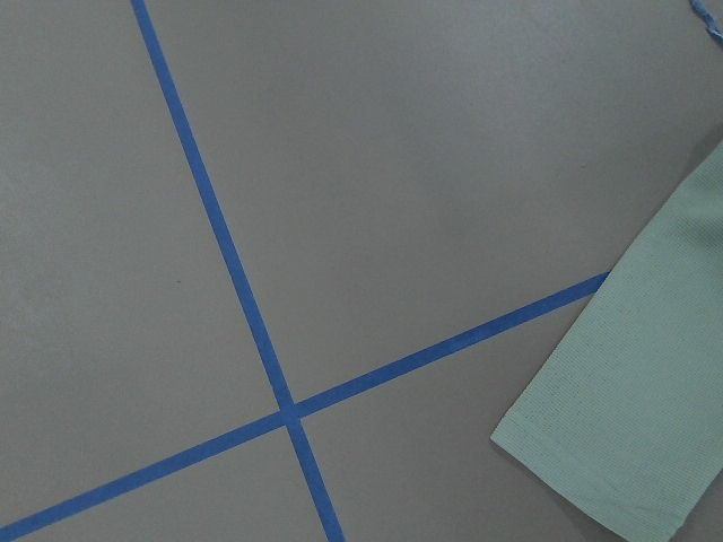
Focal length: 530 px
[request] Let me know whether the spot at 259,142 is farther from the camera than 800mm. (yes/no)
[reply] No
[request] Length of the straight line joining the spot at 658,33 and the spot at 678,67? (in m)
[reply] About 0.031m
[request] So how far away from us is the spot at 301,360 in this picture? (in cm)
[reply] About 34.9cm
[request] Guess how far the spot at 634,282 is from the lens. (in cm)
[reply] About 35.4cm
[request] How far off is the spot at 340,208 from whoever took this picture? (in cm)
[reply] About 37.1cm
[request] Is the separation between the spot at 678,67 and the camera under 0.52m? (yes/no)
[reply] Yes
